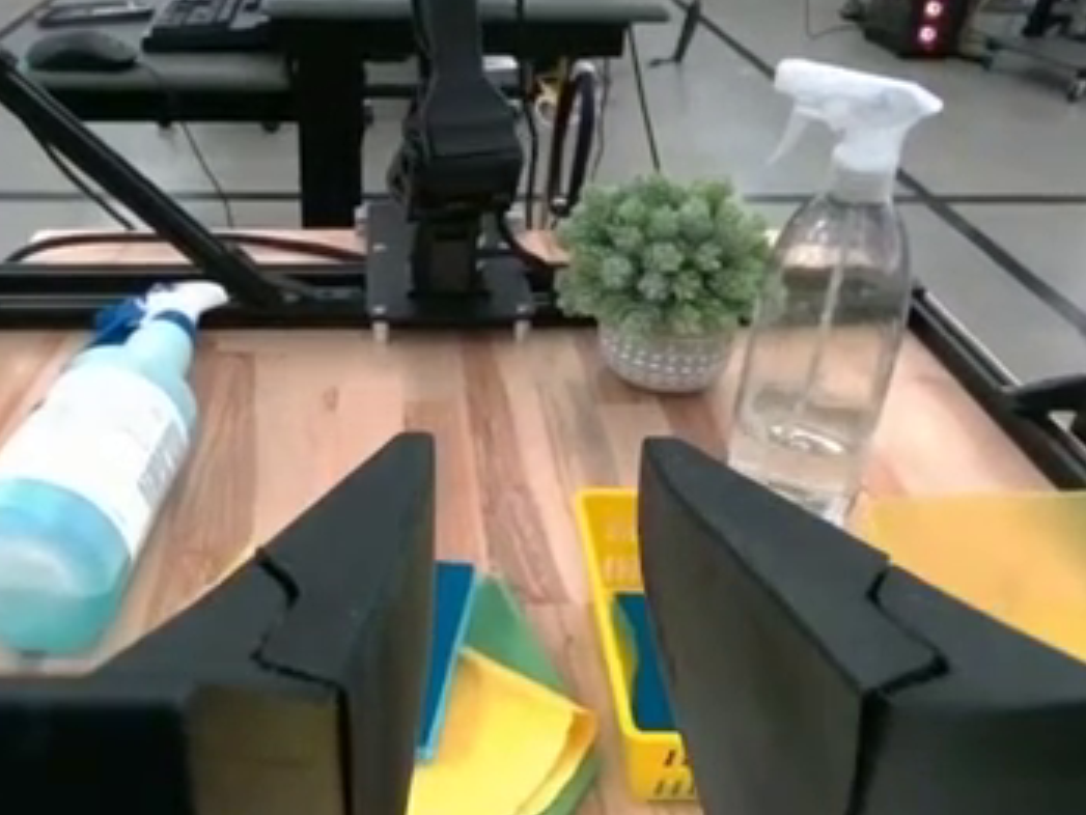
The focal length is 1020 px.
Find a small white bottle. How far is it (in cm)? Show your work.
Location: (42, 542)
Opposite edges: (19, 426), (167, 491)
Apparent size = sqrt((167 - 19)^2 + (491 - 426)^2) = 162 px
True size ≈ 8.0 cm
Depth = focal length * true size / apparent size = 1020 * 8.0 / 162 = 50.4 cm
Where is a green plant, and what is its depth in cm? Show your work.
Location: (664, 237)
Opposite edges: (657, 330), (666, 178)
Apparent size = sqrt((666 - 657)^2 + (330 - 178)^2) = 152 px
True size ≈ 10.2 cm
Depth = focal length * true size / apparent size = 1020 * 10.2 / 152 = 68.4 cm
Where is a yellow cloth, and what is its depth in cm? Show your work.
Location: (518, 735)
Opposite edges: (441, 746), (559, 793)
Apparent size = sqrt((559 - 441)^2 + (793 - 746)^2) = 127 px
True size ≈ 5.3 cm
Depth = focal length * true size / apparent size = 1020 * 5.3 / 127 = 42.6 cm
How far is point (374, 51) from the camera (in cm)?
112.0
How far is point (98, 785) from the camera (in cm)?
3.6
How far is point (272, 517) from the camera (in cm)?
58.1
